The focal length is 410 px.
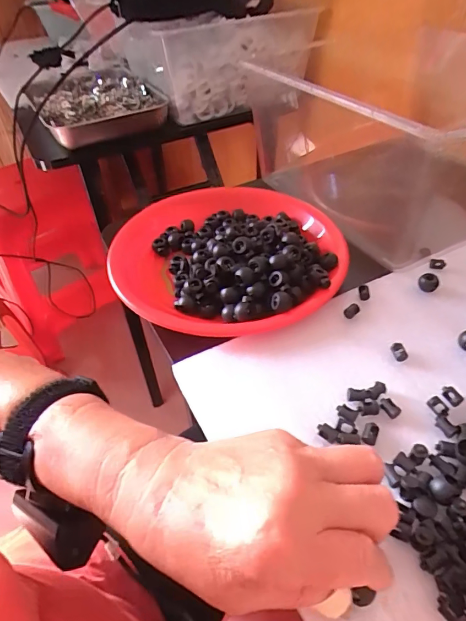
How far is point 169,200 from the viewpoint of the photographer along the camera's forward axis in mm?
467

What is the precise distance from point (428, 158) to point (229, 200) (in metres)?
0.255

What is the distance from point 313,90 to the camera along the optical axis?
35.6 centimetres

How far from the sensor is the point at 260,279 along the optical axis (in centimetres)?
35.9

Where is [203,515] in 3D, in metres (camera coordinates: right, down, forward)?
(-0.013, 0.093, 0.187)

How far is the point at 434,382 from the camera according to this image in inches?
12.31

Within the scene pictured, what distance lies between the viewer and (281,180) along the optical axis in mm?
550

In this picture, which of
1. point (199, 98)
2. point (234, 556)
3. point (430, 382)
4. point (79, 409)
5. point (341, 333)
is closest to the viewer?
point (234, 556)

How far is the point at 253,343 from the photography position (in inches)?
13.25

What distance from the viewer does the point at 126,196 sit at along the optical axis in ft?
2.545

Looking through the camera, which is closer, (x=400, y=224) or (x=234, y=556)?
(x=234, y=556)

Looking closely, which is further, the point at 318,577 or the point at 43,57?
the point at 43,57

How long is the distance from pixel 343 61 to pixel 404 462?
0.724 metres

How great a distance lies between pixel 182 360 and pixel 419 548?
0.199 meters

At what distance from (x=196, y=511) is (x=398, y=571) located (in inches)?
4.89

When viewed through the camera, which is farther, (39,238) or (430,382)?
(39,238)

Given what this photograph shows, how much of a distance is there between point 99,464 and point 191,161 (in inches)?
28.51

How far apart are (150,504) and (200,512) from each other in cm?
2.7

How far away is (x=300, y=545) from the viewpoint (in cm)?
17.1

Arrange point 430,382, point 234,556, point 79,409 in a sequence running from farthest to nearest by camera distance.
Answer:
1. point 430,382
2. point 79,409
3. point 234,556

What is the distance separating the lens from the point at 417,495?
0.800ft

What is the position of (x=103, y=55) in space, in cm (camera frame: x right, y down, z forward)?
(-26.7, -52.7, 85.4)

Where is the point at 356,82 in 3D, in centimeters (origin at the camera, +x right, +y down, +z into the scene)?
(23.8, -44.1, 79.7)
